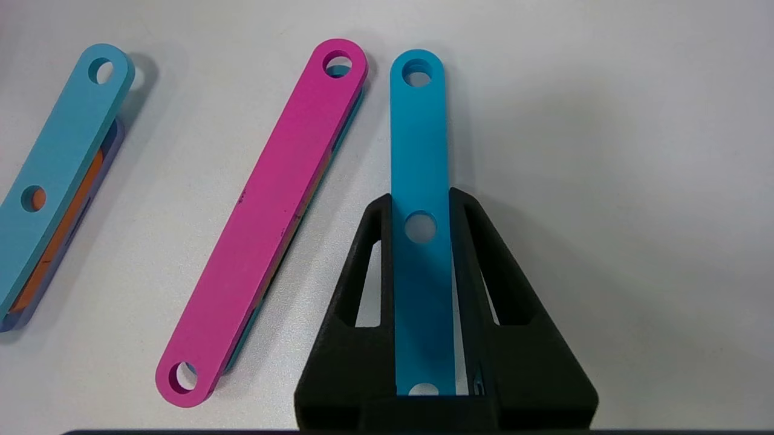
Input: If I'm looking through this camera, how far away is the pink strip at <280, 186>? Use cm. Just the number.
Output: 12.6
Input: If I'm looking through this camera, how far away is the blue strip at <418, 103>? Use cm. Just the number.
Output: 12.7
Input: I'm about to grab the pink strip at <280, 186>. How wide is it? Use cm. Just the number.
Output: 2.1
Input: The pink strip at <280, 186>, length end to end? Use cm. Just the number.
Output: 12.9
